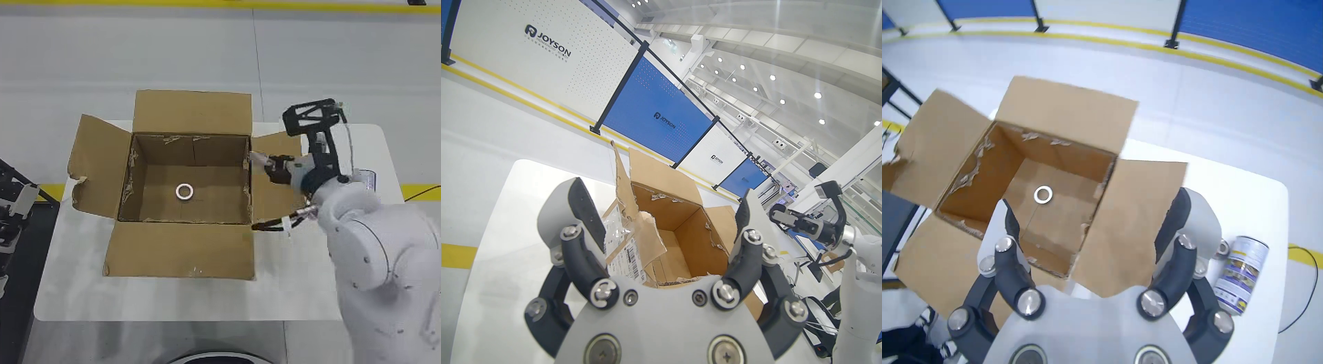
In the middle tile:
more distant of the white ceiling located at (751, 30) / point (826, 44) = white ceiling located at (751, 30)
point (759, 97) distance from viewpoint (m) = 7.568
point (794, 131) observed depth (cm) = 684.0
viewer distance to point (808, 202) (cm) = 513.1
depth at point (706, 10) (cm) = 692.4
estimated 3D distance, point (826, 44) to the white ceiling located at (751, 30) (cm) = 287.7
